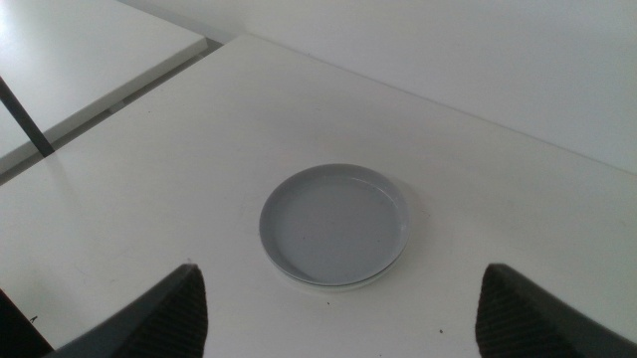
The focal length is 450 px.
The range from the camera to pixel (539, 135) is 62.6 centimeters.
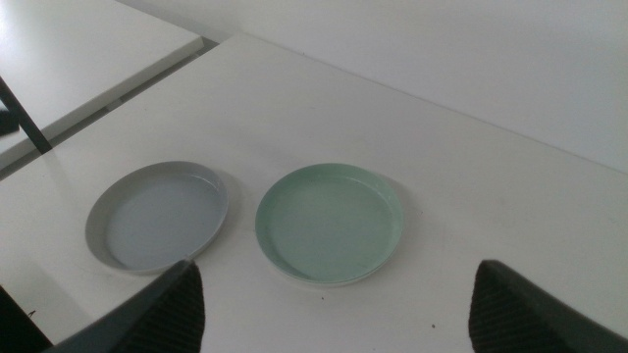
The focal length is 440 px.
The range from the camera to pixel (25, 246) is 58.5 centimeters.
